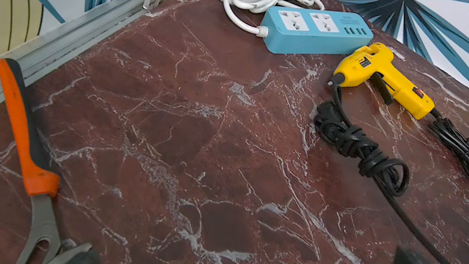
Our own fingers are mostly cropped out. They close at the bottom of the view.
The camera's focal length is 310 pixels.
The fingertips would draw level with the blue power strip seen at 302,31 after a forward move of 31 cm.
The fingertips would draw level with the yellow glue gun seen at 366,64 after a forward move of 30 cm.
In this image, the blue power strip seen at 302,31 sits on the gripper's right.
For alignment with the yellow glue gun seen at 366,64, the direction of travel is right.
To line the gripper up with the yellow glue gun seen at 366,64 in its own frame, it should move 15 cm right and 6 cm down.
